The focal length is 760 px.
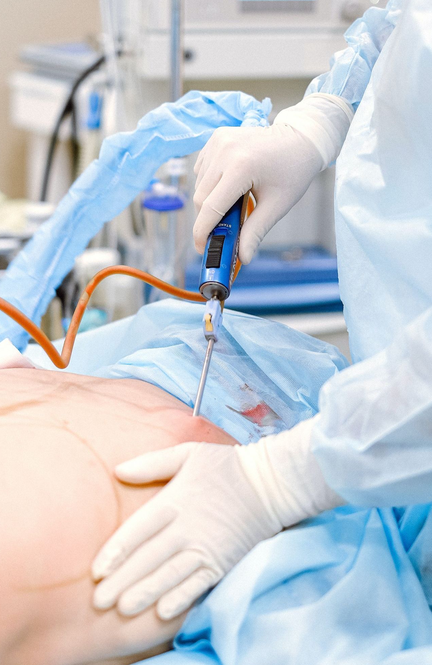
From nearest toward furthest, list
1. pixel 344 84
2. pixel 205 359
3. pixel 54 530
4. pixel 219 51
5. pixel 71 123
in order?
1. pixel 54 530
2. pixel 205 359
3. pixel 344 84
4. pixel 219 51
5. pixel 71 123

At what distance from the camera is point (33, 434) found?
65 cm

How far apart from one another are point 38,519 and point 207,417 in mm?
238

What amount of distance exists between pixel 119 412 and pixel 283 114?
0.46 metres

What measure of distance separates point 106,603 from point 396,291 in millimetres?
339

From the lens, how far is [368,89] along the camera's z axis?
75 centimetres

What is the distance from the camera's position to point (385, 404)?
21.0 inches

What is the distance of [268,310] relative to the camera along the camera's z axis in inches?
60.8

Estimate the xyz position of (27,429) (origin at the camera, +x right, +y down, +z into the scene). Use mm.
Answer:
(-160, 83, 657)

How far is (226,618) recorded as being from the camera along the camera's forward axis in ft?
1.86

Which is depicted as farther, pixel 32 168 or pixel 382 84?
pixel 32 168

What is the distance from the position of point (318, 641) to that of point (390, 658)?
51mm

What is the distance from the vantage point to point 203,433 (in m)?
0.70

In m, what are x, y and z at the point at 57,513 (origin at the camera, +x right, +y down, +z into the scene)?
(-0.12, 0.14, 0.59)

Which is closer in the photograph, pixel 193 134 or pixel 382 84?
pixel 382 84

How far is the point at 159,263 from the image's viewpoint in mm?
1467

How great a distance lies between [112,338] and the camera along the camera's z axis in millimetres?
1026

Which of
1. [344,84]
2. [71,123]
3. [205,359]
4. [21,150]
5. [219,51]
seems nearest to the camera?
[205,359]

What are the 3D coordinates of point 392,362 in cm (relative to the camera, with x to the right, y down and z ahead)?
(13, 2, 55)

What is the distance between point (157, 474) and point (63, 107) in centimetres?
163

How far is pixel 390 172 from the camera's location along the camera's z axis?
64cm

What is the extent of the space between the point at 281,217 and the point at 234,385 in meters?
0.24

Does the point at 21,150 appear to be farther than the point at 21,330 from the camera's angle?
Yes
